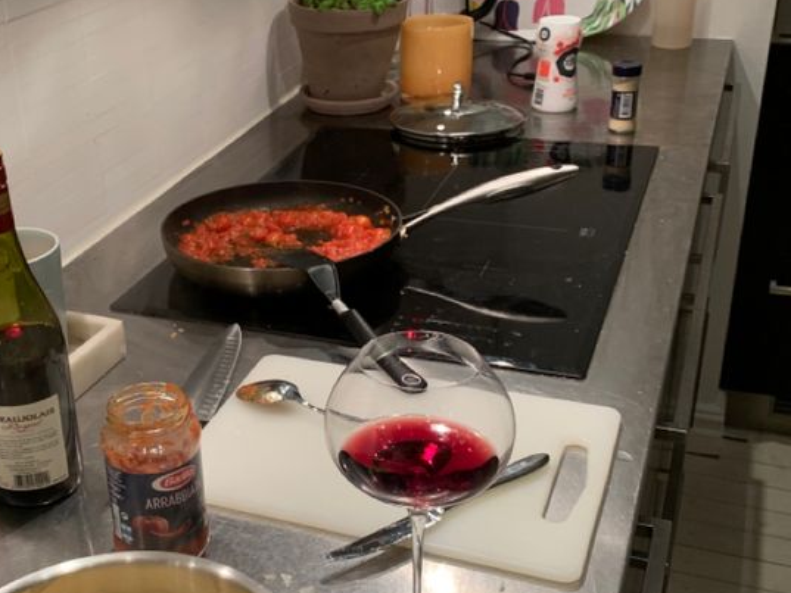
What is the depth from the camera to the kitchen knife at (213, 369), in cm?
121.1
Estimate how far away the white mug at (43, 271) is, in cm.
116.1
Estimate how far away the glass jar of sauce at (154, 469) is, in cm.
89.0
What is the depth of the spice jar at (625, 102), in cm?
186.1
